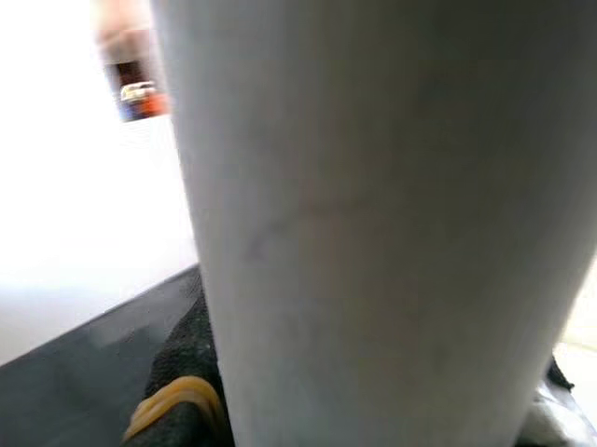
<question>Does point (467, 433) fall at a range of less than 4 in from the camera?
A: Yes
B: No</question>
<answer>A</answer>
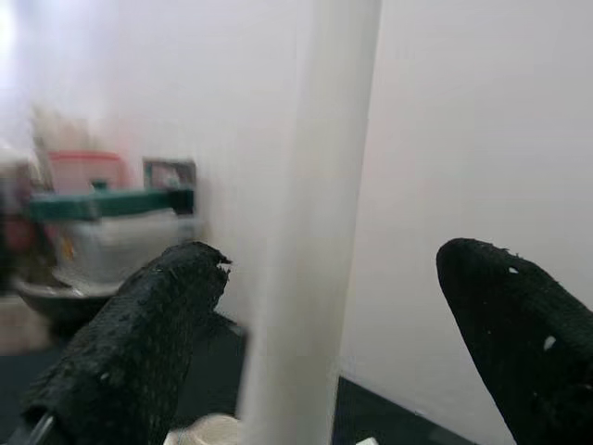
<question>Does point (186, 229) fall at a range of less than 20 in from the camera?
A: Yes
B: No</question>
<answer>B</answer>
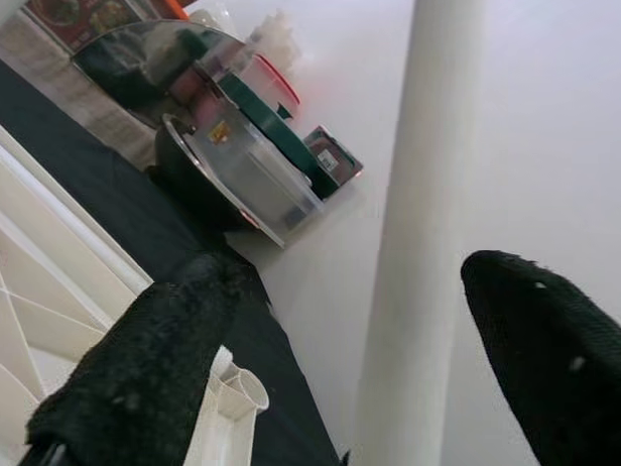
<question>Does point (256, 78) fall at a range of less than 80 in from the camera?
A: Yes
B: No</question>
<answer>A</answer>
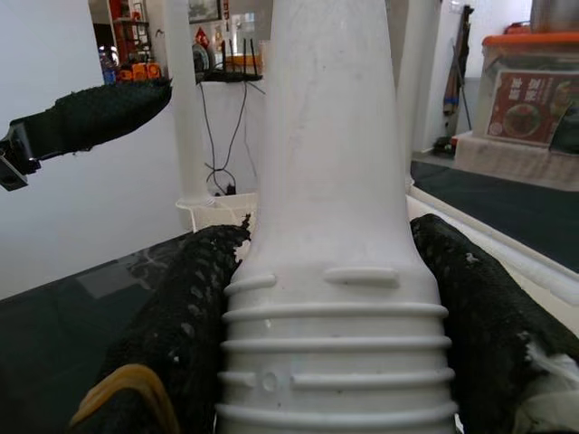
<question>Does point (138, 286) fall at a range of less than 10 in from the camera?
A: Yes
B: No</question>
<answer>B</answer>
